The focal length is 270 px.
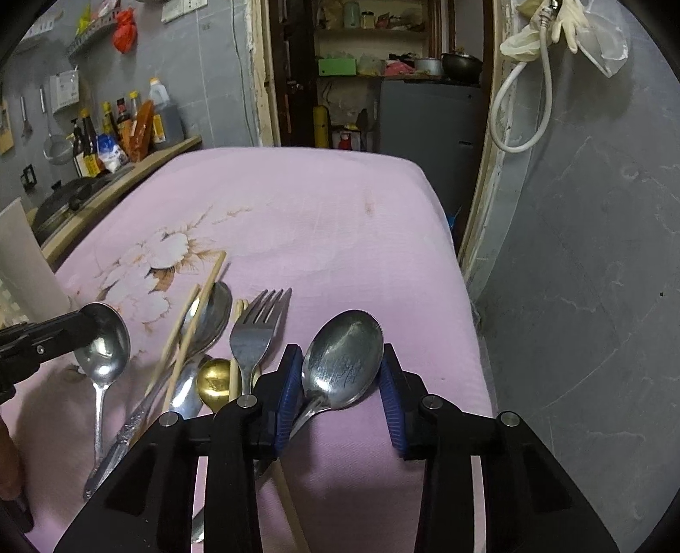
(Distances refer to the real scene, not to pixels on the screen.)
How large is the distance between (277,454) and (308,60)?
1805 mm

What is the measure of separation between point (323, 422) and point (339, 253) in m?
0.123

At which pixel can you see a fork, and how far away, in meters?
(256,331), 0.136 meters

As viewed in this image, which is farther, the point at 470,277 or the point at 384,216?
the point at 470,277

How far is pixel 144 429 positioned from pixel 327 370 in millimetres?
117

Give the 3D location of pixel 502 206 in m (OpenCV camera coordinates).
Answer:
(0.559, -0.244, 0.769)

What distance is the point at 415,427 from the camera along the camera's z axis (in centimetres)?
7.0

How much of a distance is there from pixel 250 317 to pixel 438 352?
107 millimetres

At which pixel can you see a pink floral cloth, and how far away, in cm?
(338, 219), 23.5 cm

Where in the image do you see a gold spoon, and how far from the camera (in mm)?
[215, 379], 119 mm

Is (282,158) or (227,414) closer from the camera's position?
(227,414)

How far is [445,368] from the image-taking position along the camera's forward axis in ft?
0.416

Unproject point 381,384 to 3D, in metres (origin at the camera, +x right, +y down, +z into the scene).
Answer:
(0.018, 0.047, 0.109)

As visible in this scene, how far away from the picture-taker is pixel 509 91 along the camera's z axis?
0.513 metres

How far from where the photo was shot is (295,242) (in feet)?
0.704

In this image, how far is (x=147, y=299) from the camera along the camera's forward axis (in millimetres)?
174

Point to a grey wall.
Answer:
(598, 253)

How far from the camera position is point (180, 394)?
12.1cm

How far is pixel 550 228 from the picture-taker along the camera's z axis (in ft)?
1.843

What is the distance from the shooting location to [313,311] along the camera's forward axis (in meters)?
0.160

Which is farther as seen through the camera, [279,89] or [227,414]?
[279,89]
